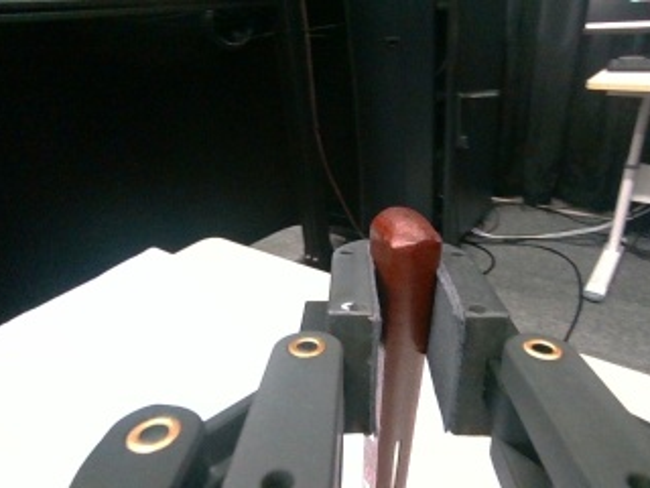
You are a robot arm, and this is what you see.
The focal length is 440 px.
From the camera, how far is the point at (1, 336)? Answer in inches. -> Depth: 19.8 inches.
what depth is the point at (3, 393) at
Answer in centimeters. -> I'd estimate 42.3 centimeters.
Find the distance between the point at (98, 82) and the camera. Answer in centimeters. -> Estimated at 106.3 centimeters.
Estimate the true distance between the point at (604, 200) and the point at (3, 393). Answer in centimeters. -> Just about 226.4 centimeters.
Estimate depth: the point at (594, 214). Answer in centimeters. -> The camera is 202.7 centimeters from the point at (594, 214).
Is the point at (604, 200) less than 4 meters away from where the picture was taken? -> Yes.
